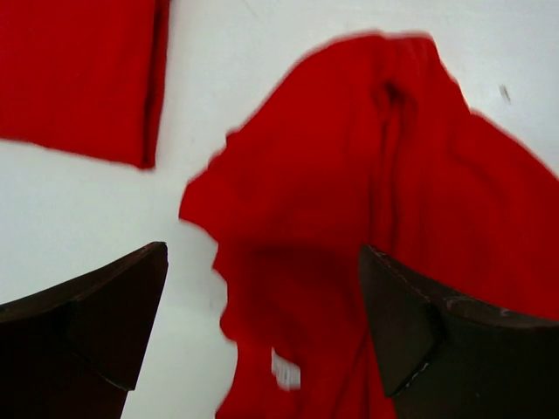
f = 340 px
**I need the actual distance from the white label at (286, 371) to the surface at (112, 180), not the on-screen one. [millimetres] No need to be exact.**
211 millimeters

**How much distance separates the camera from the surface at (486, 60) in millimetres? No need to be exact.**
213 millimeters

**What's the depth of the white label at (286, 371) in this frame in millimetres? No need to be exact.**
262 millimeters

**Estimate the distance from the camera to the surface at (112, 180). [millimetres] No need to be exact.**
289 millimeters

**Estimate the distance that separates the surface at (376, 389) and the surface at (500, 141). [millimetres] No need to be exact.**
190 millimeters

